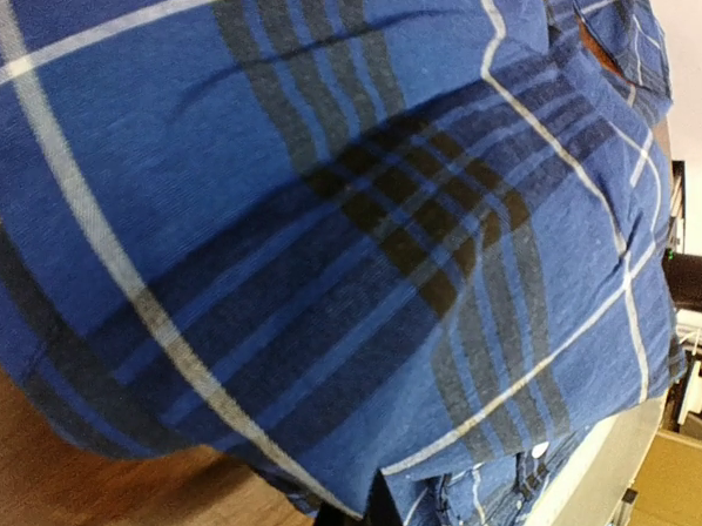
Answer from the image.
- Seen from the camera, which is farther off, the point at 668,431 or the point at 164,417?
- The point at 668,431
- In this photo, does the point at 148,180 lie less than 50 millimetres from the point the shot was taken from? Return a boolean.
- False
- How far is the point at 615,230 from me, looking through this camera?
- 95 millimetres
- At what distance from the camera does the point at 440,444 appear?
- 94 millimetres
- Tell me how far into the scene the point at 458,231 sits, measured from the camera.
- 79 millimetres
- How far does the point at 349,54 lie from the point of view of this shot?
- 79 millimetres
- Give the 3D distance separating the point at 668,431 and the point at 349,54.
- 3184 millimetres
